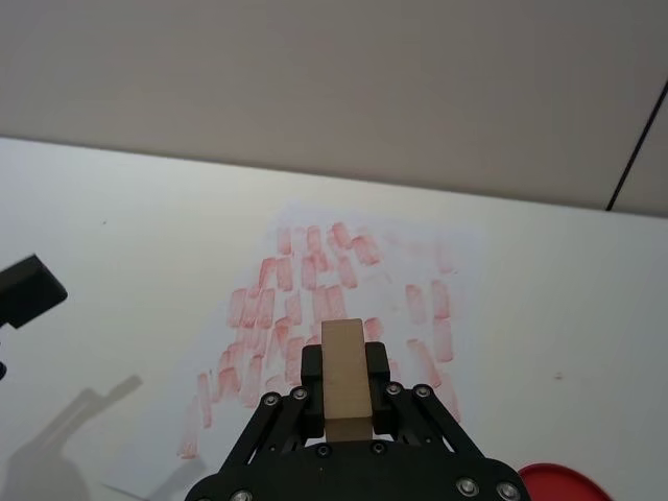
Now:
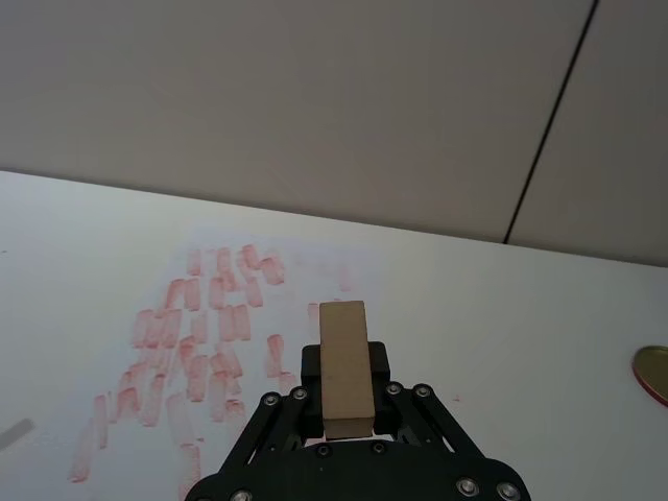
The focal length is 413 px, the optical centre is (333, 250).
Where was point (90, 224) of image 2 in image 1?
[183, 205]
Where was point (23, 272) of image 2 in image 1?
[126, 252]
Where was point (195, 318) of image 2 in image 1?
[289, 299]
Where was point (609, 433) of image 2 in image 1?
out of view
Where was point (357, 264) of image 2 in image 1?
[456, 242]
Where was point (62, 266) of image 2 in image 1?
[160, 246]
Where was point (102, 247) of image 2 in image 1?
[196, 227]
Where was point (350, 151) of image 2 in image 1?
[447, 119]
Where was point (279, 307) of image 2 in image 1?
[374, 288]
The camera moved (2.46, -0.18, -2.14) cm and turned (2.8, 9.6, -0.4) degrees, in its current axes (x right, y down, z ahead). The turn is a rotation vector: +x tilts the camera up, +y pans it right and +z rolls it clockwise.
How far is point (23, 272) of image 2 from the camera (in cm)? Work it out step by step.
In image 1: (126, 252)
Lens distortion: small
Without the rotation = (126, 252) rotated by (-2.8, -9.6, 0.4) degrees = (30, 272)
Shift in x = 30 - 23 = 7 px, too small to triangulate
Depth by eye ≈ 37.9 cm
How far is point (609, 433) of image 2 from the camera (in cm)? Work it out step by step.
In image 1: out of view, so can't triangulate
Depth by eye ≈ 29.8 cm
